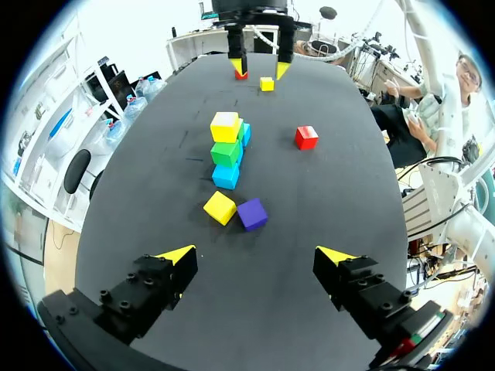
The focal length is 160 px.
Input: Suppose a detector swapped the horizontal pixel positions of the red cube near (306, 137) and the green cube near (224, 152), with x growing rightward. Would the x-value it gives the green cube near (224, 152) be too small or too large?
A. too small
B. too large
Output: B
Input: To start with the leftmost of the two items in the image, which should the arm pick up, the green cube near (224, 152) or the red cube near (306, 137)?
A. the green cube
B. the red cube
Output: A
